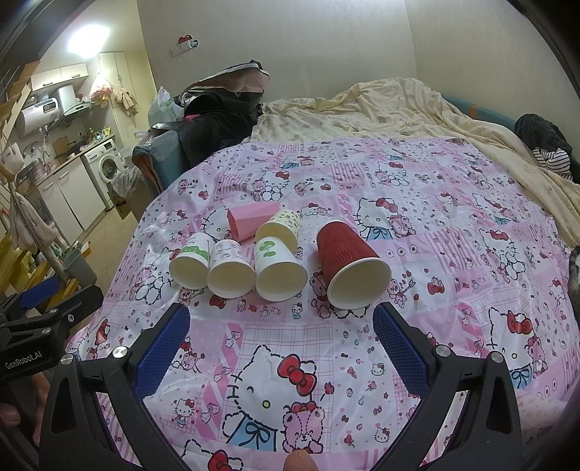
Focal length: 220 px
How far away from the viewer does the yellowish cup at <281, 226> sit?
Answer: 34.7 centimetres
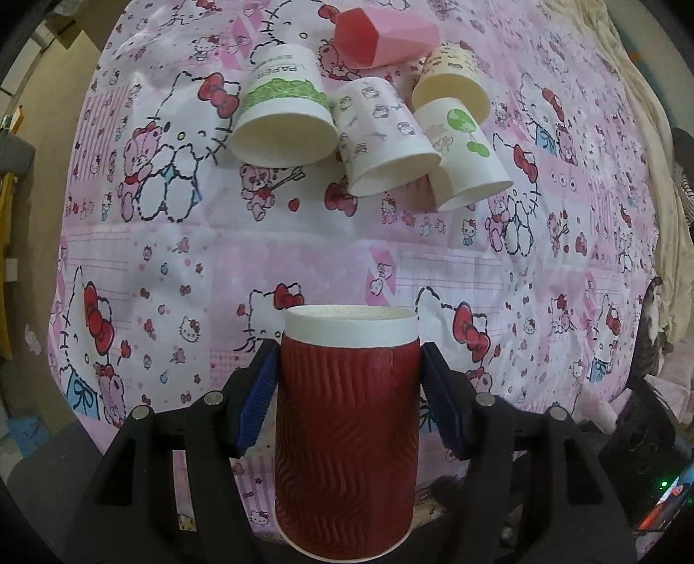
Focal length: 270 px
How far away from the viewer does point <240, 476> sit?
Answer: 16.4 centimetres
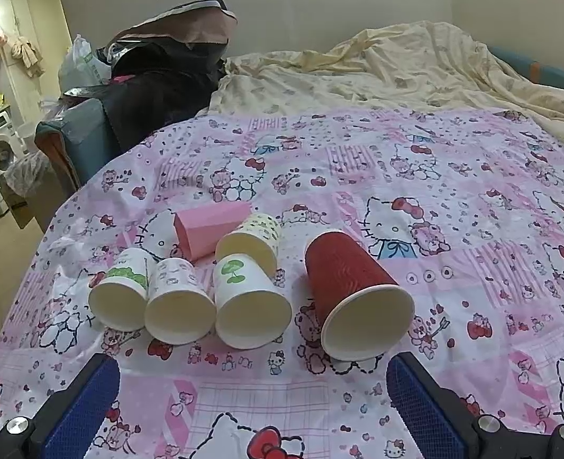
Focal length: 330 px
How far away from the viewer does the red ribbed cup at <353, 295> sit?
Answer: 24.7 centimetres
